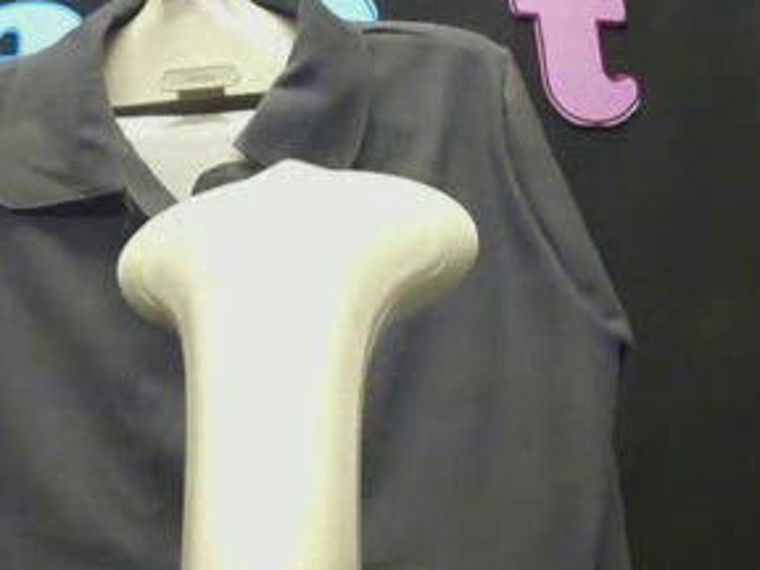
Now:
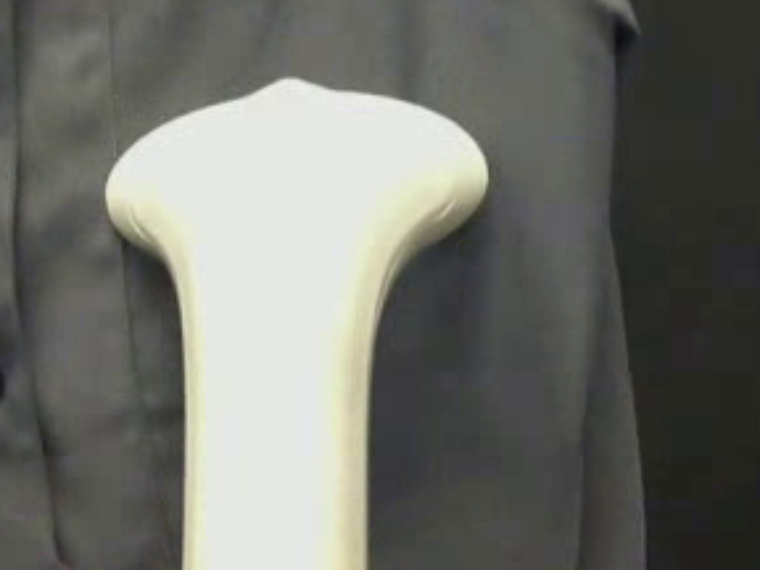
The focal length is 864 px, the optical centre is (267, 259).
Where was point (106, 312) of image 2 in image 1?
hidden
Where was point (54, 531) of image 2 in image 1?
out of view
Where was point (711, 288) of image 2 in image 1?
[711, 458]
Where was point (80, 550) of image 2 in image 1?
out of view
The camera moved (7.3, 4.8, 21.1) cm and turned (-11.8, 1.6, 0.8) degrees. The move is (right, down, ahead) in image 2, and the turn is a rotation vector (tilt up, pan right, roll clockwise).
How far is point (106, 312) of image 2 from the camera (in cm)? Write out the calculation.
Match in image 1: hidden, so can't triangulate
Depth by eye ≈ 29.1 cm
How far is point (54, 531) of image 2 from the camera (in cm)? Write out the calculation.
Match in image 1: out of view, so can't triangulate
Depth by eye ≈ 28.3 cm
